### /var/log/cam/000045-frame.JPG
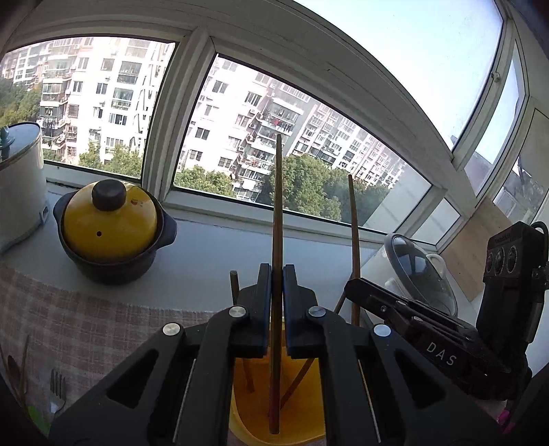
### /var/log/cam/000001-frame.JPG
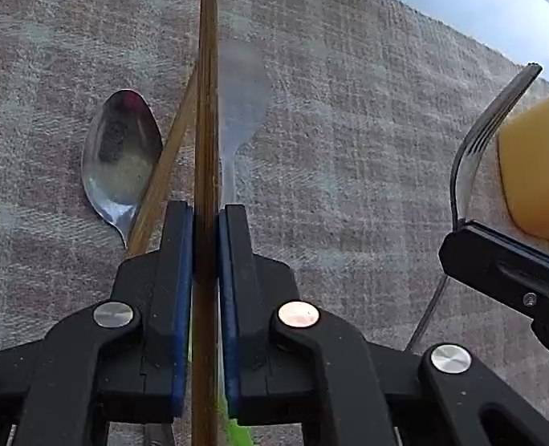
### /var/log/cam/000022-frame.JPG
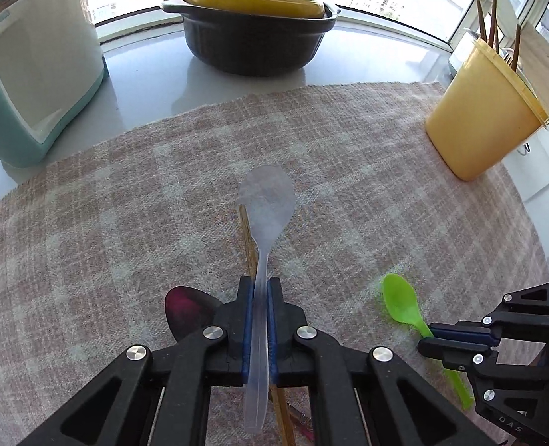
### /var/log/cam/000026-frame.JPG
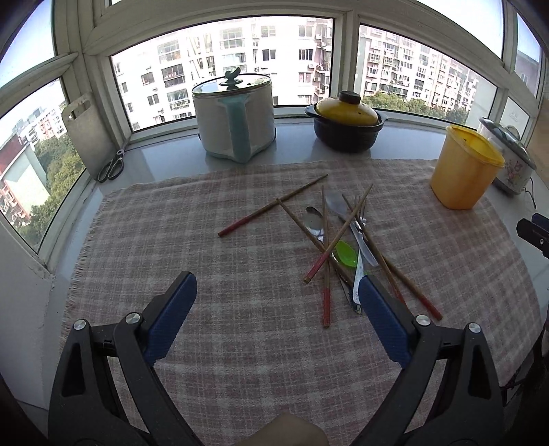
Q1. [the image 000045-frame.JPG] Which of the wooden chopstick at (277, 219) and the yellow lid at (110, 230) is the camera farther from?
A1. the yellow lid

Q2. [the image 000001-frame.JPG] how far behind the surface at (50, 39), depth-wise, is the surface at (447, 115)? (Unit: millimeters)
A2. about 147mm

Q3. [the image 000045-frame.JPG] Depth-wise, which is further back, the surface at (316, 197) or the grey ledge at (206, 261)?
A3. the surface at (316, 197)

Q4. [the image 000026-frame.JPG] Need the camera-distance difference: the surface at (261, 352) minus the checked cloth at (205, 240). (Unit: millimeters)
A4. about -98mm

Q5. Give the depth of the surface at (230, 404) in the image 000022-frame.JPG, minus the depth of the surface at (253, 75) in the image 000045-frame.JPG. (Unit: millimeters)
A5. -203mm

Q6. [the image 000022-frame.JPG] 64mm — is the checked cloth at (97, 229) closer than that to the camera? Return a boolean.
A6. false

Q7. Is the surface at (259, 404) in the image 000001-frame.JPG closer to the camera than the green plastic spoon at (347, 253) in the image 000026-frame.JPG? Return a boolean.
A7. true

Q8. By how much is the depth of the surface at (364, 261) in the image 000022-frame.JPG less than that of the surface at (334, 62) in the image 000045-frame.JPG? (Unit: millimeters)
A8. 108mm

